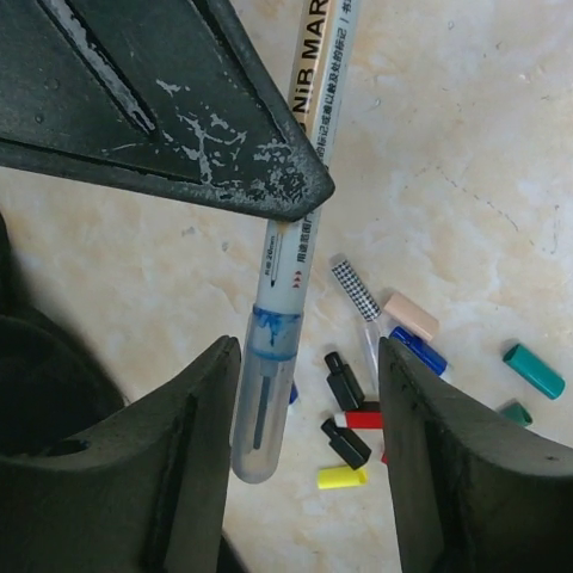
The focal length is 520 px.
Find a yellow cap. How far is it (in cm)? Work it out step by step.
Position in the image: (337, 478)
Edge pixels: (318, 479), (367, 474)
Size in the image = √((367 - 318)² + (479 - 474)²) = 49 px
Physical size ≈ 3.2 cm
Distance = focal length × physical size / size in the image = 520 × 3.2 / 49 = 34.0 cm
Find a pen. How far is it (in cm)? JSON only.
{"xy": [320, 59], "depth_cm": 10.6}
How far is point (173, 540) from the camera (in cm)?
7.3
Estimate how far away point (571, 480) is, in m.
0.04
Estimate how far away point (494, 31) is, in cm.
22.1
